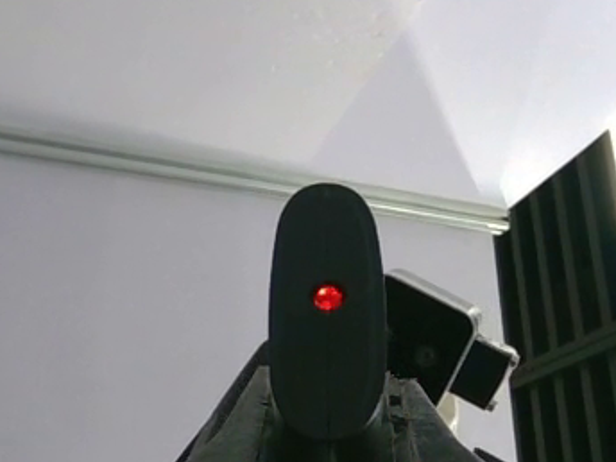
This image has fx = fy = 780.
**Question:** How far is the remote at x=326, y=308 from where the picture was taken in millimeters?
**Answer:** 99 mm, roughly.

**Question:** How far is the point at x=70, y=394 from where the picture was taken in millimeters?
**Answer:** 917 mm, roughly.

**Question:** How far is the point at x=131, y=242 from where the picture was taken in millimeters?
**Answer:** 1024 mm, roughly.

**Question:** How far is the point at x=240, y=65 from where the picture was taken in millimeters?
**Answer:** 905 mm, roughly.

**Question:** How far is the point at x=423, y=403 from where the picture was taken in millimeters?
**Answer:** 119 mm, roughly.

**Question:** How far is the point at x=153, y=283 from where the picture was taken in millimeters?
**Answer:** 1011 mm, roughly.

